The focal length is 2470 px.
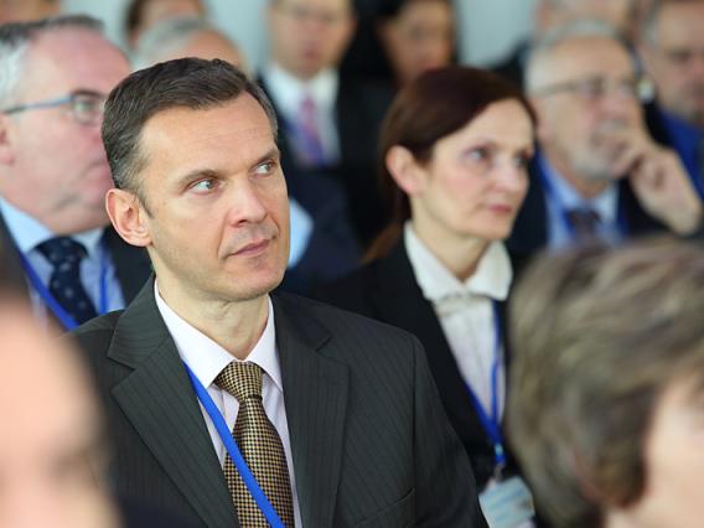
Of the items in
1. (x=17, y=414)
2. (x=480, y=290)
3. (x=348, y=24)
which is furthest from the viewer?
(x=348, y=24)

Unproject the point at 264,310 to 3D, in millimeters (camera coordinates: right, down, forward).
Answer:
(-157, 83, 4425)

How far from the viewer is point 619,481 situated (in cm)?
271

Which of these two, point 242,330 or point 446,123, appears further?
point 446,123

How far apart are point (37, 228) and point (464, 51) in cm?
770

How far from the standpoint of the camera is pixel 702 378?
2.58 meters

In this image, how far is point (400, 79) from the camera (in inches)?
450

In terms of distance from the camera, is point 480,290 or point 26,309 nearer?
point 26,309

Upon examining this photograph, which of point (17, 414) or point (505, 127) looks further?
point (505, 127)

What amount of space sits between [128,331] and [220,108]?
429 mm

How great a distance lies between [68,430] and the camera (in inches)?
63.4

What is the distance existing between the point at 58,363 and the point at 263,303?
281 centimetres

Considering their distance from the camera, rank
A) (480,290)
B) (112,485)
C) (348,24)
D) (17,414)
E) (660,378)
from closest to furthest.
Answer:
(17,414) < (660,378) < (112,485) < (480,290) < (348,24)

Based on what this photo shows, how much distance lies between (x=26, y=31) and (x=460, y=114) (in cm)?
113

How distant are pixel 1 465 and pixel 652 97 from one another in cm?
829

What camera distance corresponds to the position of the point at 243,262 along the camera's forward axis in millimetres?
4276

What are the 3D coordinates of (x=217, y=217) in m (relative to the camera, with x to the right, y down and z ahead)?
(-0.24, -0.08, 4.34)

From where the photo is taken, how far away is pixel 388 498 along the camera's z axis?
421 centimetres

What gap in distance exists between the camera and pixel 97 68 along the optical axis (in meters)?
6.16

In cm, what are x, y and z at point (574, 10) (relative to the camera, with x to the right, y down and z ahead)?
(100, -113, 1106)

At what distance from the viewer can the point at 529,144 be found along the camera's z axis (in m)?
6.42

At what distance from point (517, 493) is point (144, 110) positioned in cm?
152

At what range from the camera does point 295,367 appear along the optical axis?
4.34 meters
